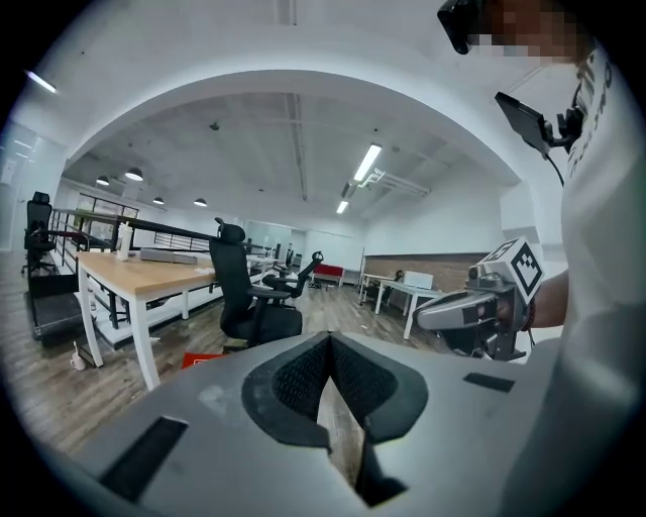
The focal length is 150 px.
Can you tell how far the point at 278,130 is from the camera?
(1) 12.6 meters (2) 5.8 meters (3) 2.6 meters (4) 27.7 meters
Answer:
(3) 2.6 meters
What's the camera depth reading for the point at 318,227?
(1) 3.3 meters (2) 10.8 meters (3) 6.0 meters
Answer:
(3) 6.0 meters
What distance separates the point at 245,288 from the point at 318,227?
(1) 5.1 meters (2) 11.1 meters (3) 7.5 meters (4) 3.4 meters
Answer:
(1) 5.1 meters
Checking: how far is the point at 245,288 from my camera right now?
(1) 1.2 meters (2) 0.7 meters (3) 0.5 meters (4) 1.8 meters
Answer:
(1) 1.2 meters
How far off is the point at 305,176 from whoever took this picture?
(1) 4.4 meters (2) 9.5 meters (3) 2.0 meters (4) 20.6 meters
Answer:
(1) 4.4 meters
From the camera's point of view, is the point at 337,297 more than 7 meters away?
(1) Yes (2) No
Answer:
(2) No
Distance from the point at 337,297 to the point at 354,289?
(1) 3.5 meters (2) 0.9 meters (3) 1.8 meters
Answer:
(3) 1.8 meters
